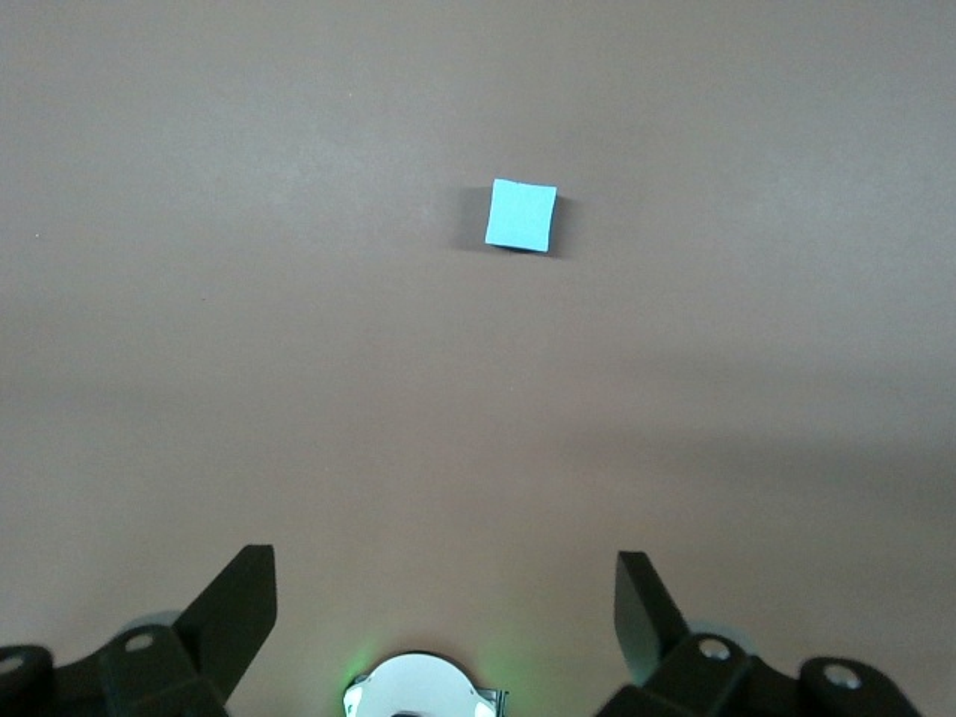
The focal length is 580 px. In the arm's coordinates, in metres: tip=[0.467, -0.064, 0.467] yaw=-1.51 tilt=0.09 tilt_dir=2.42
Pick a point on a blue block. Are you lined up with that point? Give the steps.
Blue block: pixel (523, 208)
Spot straight below the gripper: (501, 356)
Offset right in the image ≈ 0.026 m
Offset up in the image ≈ 0.147 m
Image right, in the arm's axes = (cos(yaw), sin(yaw)) = (cos(-1.51), sin(-1.51)) = (0.061, -0.998)
Image up, in the arm's axes = (-sin(yaw), cos(yaw)) = (0.998, 0.061)
Move = offset right * image right + offset up * image up = 0.026 * (0.061, -0.998) + 0.147 * (0.998, 0.061) = (0.148, -0.017) m
New position = tip + move = (0.467, -0.064) + (0.148, -0.017) = (0.615, -0.081) m
Length of the move = sqrt(0.148^2 + (-0.017)^2) = 0.149 m
Lined up (within 0.02 m)? 0.149 >= 0.02, so no
